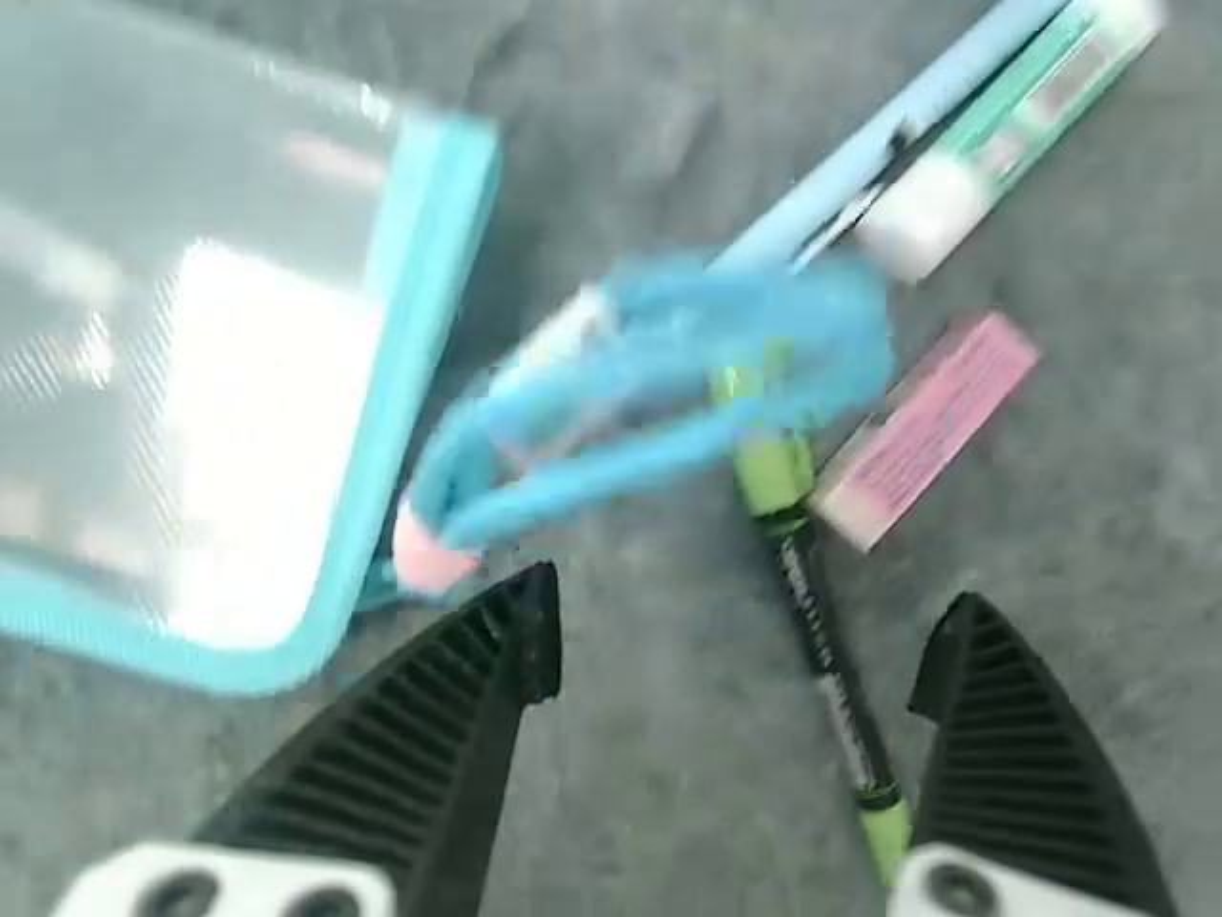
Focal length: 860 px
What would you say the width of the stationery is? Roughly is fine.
0.02 m

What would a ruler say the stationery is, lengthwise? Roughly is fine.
0.06 m

